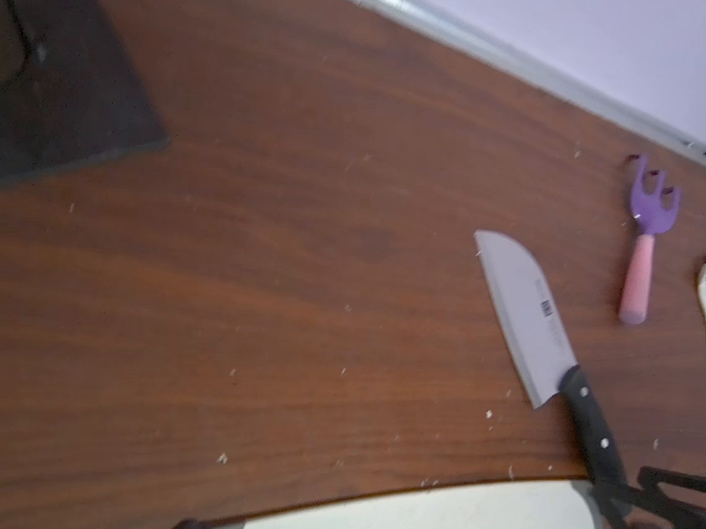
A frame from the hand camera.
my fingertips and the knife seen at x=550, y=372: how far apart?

31.2 centimeters

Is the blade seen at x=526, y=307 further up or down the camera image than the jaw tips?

up

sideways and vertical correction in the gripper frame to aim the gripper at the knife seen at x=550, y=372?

12.3 centimeters to the right and 15.0 centimeters down

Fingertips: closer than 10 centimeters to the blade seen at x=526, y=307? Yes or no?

no

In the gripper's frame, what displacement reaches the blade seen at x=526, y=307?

10.1 centimeters to the right, 10.2 centimeters down and 27.1 centimeters forward

